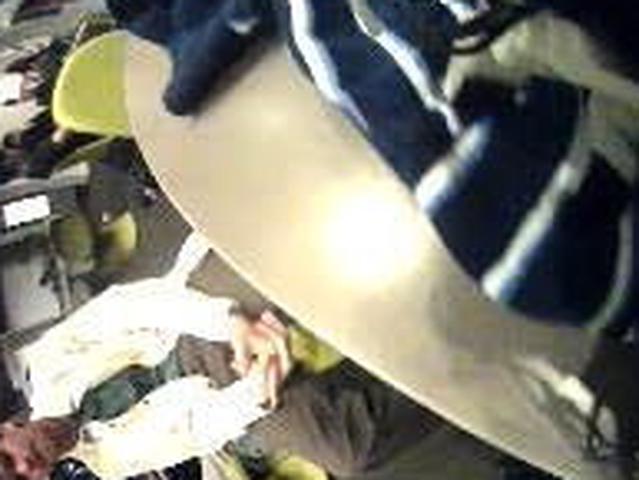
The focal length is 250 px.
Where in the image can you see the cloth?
(412, 87)

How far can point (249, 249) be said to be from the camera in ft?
0.430

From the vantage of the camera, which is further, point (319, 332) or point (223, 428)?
point (223, 428)

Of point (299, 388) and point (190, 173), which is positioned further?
point (299, 388)

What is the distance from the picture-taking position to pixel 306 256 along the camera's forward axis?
0.111 m

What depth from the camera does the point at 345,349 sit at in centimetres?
9.9

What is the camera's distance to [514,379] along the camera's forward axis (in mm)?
63

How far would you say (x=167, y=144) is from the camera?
7.11 inches

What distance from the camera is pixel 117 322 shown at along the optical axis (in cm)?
43.4

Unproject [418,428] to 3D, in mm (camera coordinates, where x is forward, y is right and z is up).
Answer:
(363, 206, -339)

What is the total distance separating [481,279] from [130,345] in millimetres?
640

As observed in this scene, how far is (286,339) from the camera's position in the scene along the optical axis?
0.368 m

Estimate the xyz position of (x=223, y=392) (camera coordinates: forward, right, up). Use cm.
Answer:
(43.9, -21.2, -31.7)

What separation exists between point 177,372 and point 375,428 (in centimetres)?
48.1

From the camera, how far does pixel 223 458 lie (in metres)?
0.754

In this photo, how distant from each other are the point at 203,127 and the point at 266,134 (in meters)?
0.059

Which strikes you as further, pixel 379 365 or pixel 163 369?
pixel 163 369

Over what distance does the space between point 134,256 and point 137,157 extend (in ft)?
3.593
